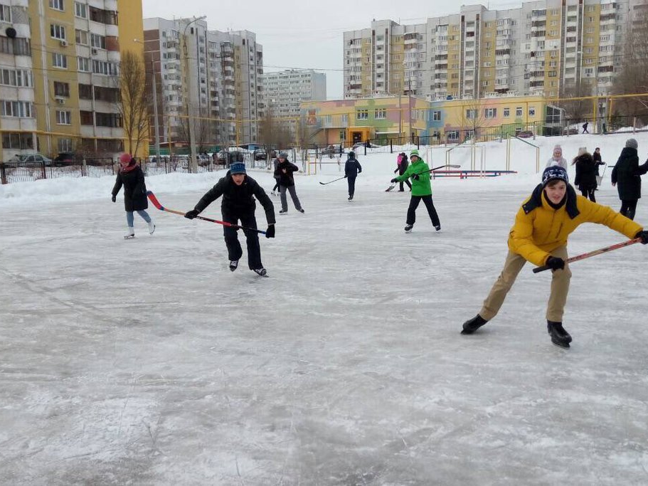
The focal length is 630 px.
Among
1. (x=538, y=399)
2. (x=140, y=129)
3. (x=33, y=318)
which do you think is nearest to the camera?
(x=538, y=399)

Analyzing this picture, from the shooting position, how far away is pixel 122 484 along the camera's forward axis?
2832 mm

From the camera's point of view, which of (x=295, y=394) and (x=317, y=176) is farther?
(x=317, y=176)

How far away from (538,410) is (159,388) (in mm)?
2304

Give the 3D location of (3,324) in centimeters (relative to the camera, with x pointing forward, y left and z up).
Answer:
(562, 288, -74)

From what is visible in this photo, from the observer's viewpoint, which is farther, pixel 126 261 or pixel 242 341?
pixel 126 261

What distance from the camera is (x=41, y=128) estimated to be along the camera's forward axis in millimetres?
47380

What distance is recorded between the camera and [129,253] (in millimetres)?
9540

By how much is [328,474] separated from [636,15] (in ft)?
245

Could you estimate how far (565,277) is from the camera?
4.66 metres

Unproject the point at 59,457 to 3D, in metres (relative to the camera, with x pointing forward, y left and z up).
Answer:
(3.09, 1.31, -1.06)

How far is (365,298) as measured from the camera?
6502mm

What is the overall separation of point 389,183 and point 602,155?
516 inches

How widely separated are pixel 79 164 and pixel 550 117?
42.8m

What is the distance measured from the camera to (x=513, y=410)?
3.57 metres

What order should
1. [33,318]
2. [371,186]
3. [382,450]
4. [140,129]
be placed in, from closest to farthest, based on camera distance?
[382,450]
[33,318]
[371,186]
[140,129]

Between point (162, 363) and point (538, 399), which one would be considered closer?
point (538, 399)

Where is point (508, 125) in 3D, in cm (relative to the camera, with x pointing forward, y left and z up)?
(4298, -1257, 798)

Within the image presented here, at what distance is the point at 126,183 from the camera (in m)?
11.2

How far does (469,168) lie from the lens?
3417cm

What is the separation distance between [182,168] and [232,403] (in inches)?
1322

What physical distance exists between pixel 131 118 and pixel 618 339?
1896 inches

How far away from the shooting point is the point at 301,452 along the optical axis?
3.10 m
